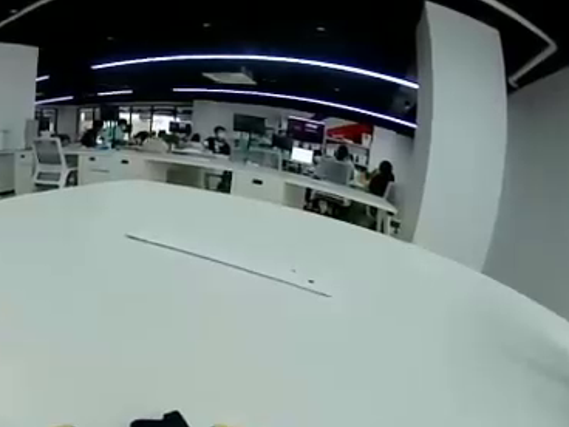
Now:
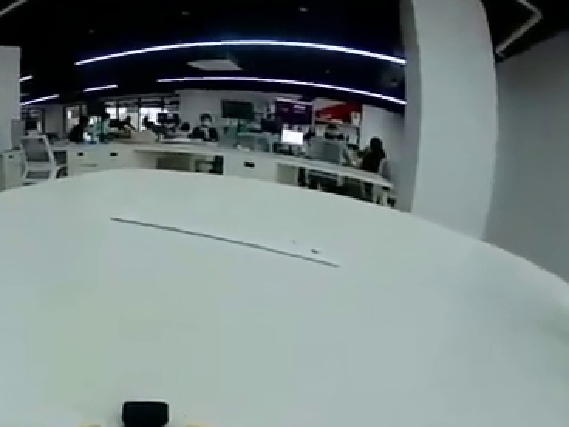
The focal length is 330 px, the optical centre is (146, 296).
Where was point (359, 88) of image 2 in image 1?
[371, 110]
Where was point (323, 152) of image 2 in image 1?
[332, 172]
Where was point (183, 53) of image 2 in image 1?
[199, 64]
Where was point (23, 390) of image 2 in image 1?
[54, 401]
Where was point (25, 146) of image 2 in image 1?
[37, 147]
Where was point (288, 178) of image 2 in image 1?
[294, 199]
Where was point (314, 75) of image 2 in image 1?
[327, 94]
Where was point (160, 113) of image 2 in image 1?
[172, 122]
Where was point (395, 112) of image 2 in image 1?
[405, 135]
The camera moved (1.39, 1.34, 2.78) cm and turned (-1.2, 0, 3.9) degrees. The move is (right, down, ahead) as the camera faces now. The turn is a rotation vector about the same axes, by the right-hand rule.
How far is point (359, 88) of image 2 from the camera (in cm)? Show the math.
Same point in image 1: (371, 110)
Lens distortion: too large to triangulate
Depth by eye: about 364.5 cm
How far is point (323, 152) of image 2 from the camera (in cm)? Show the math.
Same point in image 1: (332, 172)
Lens distortion: too large to triangulate
Depth by eye: about 304.9 cm
